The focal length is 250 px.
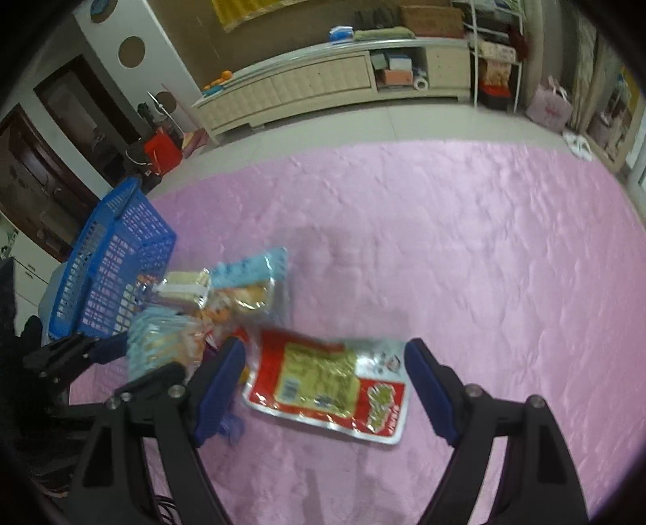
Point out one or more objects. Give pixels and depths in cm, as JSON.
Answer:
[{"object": "long cream cabinet", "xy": [323, 76], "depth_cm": 99.3}, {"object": "pink cloth", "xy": [464, 250], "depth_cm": 20.6}, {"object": "light blue packet", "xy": [250, 270], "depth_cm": 21.9}]

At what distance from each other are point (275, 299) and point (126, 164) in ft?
6.094

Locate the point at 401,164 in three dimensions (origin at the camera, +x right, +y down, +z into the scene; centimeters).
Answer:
(9.6, -13.5, 27.5)

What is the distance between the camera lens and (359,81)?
1008 mm

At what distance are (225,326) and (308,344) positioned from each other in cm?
8.2

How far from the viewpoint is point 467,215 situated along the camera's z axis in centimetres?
22.1

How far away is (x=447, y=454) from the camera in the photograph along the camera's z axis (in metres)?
0.132

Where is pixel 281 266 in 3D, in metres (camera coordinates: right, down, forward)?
(-0.039, -0.007, 0.223)

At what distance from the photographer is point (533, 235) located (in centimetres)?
18.9

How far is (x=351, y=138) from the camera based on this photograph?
1006 mm

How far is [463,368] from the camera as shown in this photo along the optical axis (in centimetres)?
16.2

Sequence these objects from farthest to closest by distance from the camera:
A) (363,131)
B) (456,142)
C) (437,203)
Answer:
(363,131)
(456,142)
(437,203)

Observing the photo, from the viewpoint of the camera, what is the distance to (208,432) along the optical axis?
62 mm

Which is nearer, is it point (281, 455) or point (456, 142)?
point (281, 455)

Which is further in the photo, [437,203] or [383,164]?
[383,164]

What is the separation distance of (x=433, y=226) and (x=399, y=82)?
4.139 ft

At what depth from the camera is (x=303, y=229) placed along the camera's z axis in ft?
0.863

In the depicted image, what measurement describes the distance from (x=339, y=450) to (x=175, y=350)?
5.46 inches
